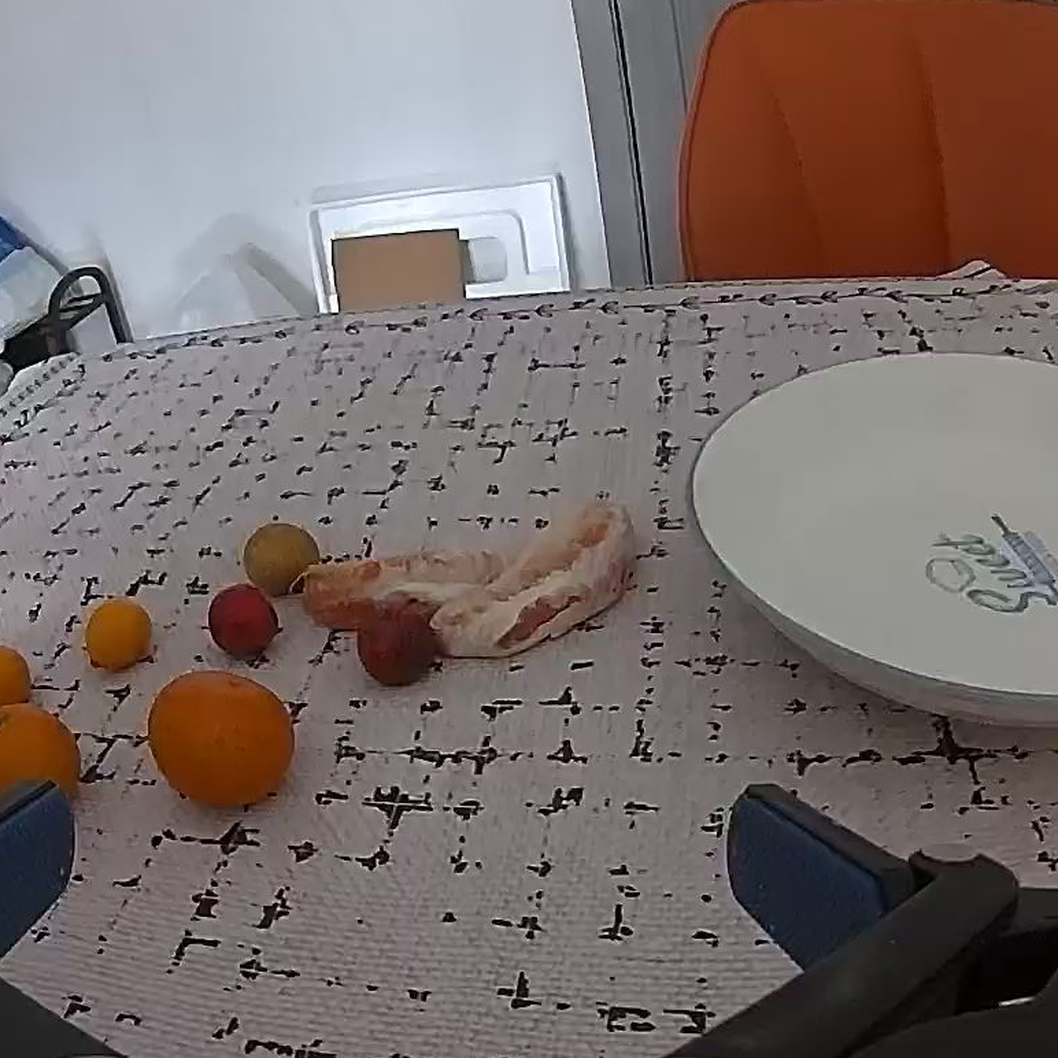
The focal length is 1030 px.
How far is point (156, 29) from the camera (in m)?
1.72
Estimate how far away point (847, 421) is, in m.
0.36
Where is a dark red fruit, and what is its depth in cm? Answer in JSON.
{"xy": [240, 620], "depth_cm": 34.4}
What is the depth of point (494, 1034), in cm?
21.0
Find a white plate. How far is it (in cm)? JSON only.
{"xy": [994, 539], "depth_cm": 31.2}
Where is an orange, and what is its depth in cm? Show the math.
Pixel: (217, 731)
Edge pixels: (221, 672), (221, 806)
Span in the image = 806 - 672 = 134 px
True span ≈ 3.8 cm
Distance = focal length * true span / span in the image = 1030 * 3.8 / 134 = 29.2 cm
